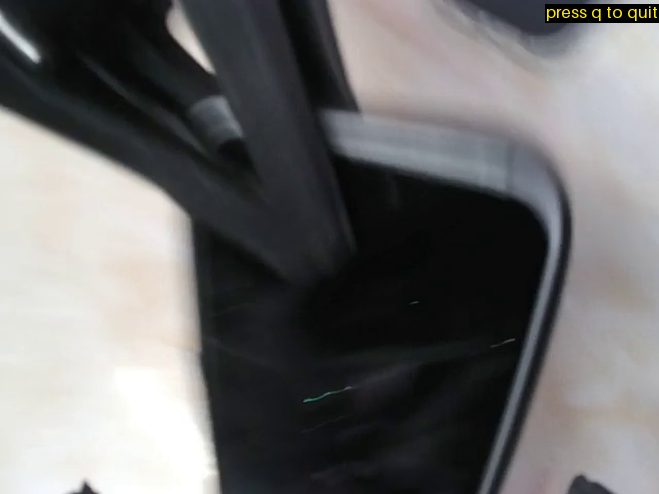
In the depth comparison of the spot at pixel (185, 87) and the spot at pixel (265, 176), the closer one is the spot at pixel (265, 176).
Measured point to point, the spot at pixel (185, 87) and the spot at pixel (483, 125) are 135 mm apart.
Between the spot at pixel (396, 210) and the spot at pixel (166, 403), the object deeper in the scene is the spot at pixel (166, 403).
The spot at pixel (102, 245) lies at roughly 241 mm from the camera.
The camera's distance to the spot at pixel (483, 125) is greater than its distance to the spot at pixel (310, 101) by 120 mm.
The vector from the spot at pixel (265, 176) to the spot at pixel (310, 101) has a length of 15 mm.
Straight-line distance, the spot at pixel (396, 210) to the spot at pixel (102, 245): 189 mm.
